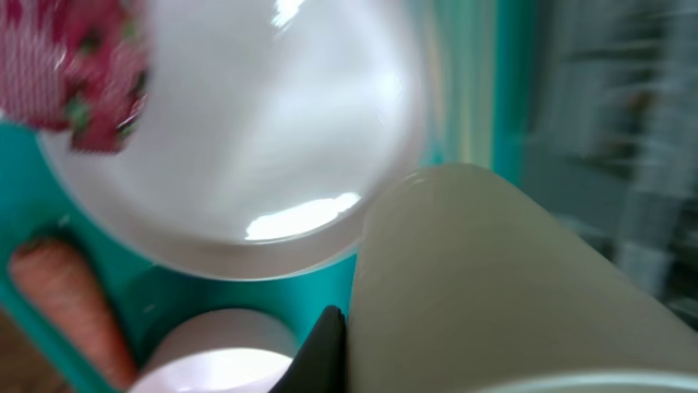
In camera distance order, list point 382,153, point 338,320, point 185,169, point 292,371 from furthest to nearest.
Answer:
point 382,153
point 185,169
point 338,320
point 292,371

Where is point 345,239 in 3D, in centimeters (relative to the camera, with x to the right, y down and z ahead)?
(-0.3, 2.6, 21.8)

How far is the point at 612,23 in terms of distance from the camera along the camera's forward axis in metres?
0.15

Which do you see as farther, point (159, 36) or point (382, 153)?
point (382, 153)

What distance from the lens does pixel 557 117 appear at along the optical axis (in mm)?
189

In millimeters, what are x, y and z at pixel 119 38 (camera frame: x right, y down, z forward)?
(-86, -59, 131)

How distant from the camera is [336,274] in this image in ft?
0.81

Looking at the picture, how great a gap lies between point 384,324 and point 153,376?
0.623 feet

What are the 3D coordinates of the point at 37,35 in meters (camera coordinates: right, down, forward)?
(-0.103, -0.053, 0.116)

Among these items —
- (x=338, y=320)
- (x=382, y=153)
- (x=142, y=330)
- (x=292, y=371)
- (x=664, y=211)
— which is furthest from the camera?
(x=142, y=330)

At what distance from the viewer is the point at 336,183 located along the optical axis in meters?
0.21

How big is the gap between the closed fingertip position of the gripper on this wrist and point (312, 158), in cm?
11.9

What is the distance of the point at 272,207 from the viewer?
205 millimetres

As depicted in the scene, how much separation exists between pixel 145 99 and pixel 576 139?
0.21m

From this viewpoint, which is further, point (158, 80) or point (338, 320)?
point (158, 80)

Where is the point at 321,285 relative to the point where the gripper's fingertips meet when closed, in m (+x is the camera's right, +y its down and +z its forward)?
(-0.019, 0.028, 0.152)

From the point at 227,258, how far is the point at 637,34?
221mm

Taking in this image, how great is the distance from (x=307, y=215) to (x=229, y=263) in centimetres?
5.2

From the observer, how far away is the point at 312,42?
17.1cm

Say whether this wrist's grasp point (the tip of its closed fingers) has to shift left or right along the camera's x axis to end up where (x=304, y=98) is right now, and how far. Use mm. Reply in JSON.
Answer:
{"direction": "left", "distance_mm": 22}

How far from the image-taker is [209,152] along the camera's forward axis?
18.4cm

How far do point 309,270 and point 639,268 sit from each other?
0.556 feet

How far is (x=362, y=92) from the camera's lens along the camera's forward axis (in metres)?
0.19

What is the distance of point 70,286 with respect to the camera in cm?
17.8

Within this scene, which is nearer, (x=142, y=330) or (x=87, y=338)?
(x=87, y=338)

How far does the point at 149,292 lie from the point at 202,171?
0.09 metres

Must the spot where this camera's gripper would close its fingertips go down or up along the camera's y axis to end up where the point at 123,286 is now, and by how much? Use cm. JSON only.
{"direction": "down", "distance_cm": 2.0}
